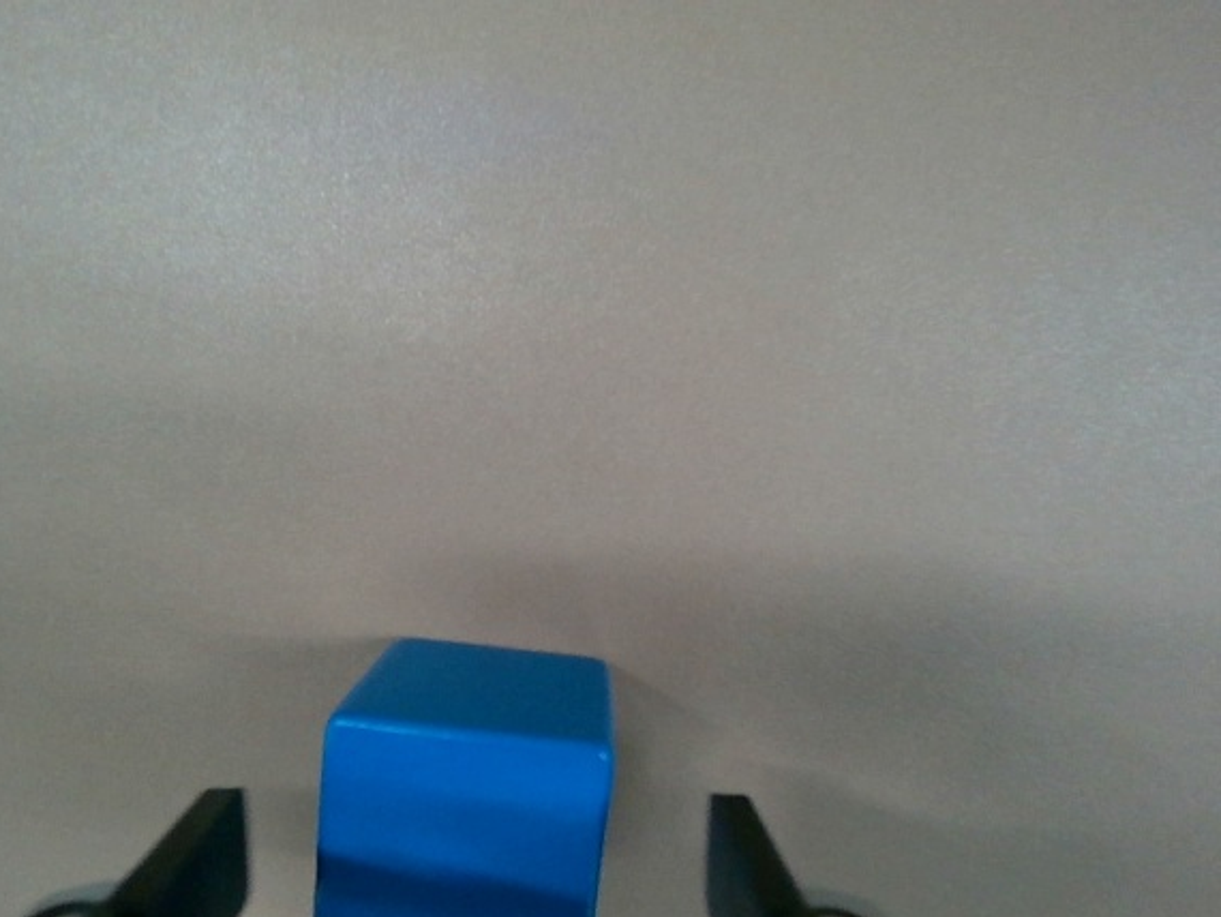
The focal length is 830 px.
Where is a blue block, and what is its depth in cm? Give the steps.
Position in the image: (465, 765)
Edges: (320, 804), (603, 835)
Size in pixels = √((603 − 320)² + (835 − 804)²) = 285 px
Actual size ≈ 4.7 cm
Depth = focal length × actual size ÷ size in pixels = 830 × 4.7 ÷ 285 = 13.7 cm
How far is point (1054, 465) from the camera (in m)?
0.173
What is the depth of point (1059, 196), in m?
0.166
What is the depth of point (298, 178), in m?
0.173
